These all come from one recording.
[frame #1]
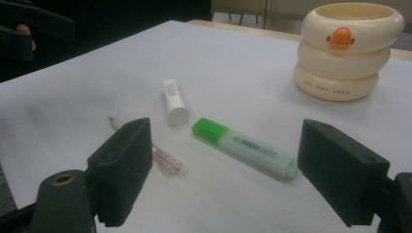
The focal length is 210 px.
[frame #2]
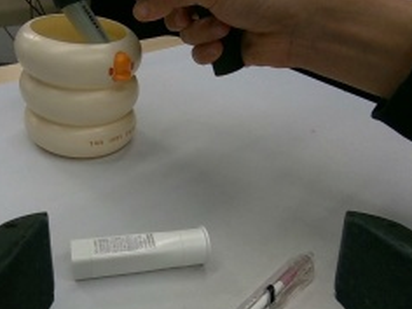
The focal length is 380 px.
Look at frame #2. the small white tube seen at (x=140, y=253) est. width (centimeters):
2.3
